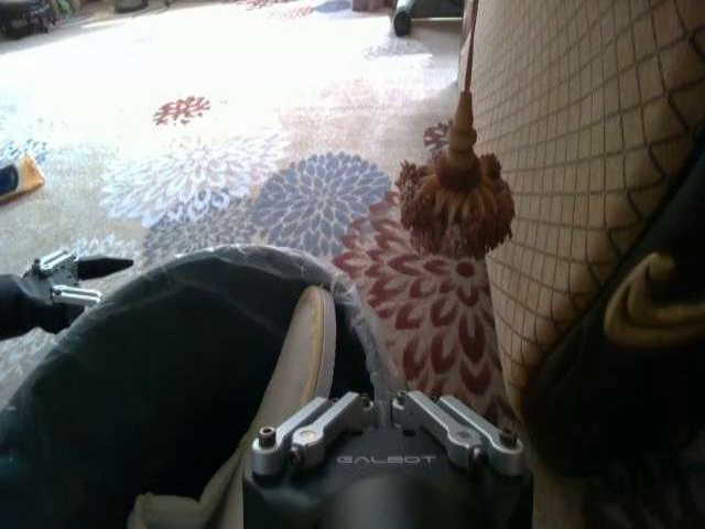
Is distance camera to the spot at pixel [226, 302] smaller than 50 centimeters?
yes

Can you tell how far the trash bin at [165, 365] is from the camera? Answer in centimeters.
25

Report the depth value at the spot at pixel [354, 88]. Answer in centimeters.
136

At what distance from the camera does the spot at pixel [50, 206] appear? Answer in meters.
1.00

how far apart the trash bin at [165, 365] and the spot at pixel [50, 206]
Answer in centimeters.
107

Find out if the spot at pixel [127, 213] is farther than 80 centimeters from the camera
yes

